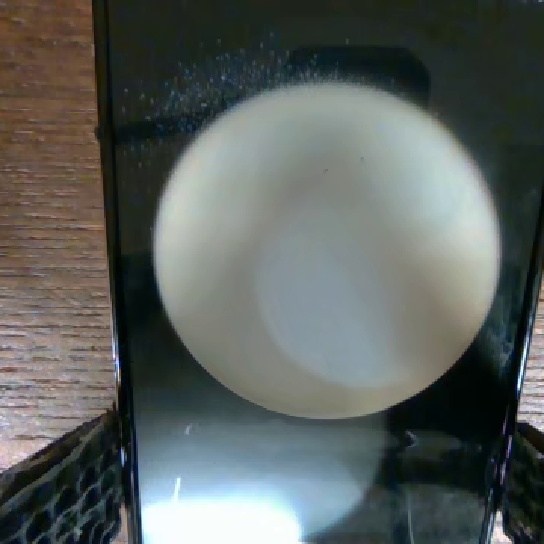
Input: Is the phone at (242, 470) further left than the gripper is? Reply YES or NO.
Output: YES.
